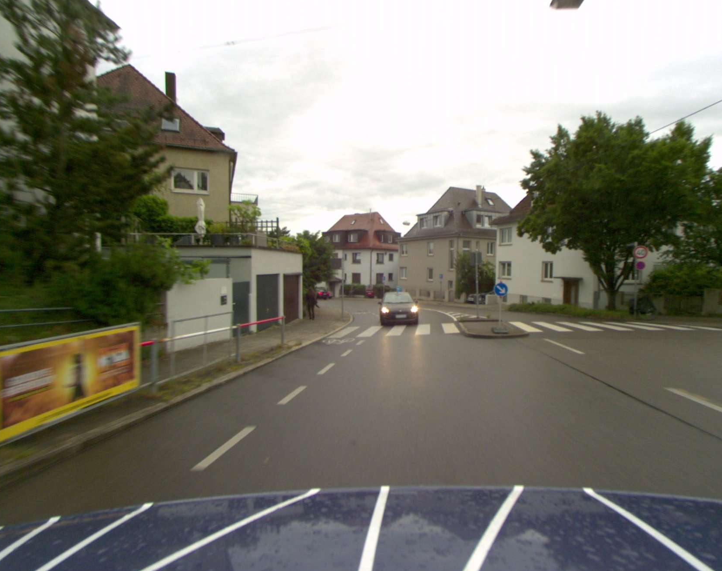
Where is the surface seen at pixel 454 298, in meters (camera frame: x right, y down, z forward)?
(10.39, 1.48, 42.61)

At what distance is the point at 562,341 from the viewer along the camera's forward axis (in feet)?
35.4

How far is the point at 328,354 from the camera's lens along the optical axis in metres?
10.6

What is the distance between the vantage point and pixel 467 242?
44.1 m

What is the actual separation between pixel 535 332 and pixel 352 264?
47.9m

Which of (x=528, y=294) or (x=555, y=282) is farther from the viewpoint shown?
(x=528, y=294)

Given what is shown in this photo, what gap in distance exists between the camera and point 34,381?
165 inches

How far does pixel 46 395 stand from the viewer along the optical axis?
433cm

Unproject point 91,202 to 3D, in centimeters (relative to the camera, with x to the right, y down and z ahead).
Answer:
(-458, -142, 712)

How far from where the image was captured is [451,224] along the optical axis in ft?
143

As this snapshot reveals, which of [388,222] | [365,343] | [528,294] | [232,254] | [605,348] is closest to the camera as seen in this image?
[605,348]

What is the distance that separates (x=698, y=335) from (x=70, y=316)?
15.4m

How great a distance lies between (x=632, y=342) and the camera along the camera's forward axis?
10188 mm

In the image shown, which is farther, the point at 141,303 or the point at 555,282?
the point at 555,282

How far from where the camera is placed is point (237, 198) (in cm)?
2448

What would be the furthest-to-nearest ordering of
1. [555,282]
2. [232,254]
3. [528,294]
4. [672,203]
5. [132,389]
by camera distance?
[528,294] → [555,282] → [672,203] → [232,254] → [132,389]

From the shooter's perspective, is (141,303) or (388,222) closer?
(141,303)

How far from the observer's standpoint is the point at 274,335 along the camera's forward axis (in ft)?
46.7

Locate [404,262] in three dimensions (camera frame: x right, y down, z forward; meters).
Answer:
(5.94, -3.06, 51.77)

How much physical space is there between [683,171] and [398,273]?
4836 cm

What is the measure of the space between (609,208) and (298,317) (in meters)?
16.5

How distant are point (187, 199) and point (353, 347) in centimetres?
1633

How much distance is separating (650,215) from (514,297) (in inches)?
662
